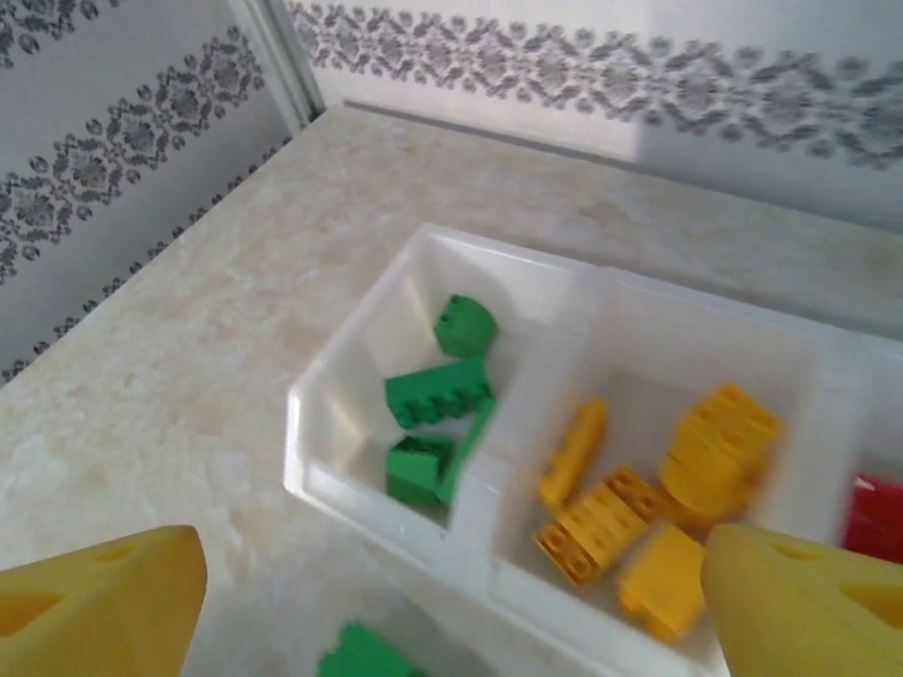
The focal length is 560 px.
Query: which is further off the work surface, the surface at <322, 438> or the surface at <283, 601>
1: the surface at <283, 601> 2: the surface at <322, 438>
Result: 2: the surface at <322, 438>
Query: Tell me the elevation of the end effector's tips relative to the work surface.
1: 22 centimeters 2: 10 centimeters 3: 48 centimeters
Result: 1: 22 centimeters
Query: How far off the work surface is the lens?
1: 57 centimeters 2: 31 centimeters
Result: 2: 31 centimeters
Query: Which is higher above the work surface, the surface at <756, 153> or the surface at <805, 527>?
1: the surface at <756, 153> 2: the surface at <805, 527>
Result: 2: the surface at <805, 527>
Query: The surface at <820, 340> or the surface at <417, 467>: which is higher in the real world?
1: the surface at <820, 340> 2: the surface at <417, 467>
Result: 1: the surface at <820, 340>
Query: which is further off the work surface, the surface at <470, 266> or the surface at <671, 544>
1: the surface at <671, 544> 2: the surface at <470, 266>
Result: 2: the surface at <470, 266>
